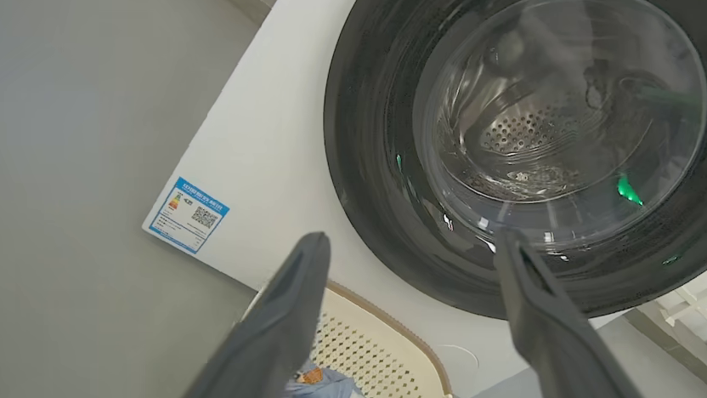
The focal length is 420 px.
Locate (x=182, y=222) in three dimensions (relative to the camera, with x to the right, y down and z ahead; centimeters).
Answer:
(-20.4, 2.8, 55.2)

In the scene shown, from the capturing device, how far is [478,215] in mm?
506

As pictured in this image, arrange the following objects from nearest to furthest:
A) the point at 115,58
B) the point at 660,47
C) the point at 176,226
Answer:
the point at 660,47 < the point at 176,226 < the point at 115,58

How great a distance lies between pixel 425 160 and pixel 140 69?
57.6 cm

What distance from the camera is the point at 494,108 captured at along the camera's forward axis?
0.435 metres

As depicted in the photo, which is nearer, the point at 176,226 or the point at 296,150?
the point at 296,150

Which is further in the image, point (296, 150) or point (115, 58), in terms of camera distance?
point (115, 58)

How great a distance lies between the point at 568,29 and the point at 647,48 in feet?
0.263

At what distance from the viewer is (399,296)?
58.3cm

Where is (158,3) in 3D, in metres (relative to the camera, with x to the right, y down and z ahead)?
(-0.397, -0.401, 0.901)

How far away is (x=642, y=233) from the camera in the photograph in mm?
437

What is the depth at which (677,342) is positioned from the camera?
1551mm

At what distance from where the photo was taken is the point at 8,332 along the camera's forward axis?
0.452 m

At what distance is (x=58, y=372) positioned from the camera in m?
0.455

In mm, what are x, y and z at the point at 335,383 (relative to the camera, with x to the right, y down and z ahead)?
(-18, 200, 480)

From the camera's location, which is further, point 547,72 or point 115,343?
point 115,343

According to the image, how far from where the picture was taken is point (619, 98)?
15.51 inches

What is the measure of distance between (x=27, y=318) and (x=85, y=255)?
0.090m

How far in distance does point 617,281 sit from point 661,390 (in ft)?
4.197

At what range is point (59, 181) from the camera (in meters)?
0.571

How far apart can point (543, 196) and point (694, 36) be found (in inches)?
9.20

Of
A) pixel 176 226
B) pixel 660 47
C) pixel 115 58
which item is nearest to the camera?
pixel 660 47

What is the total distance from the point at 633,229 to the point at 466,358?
1.089 feet
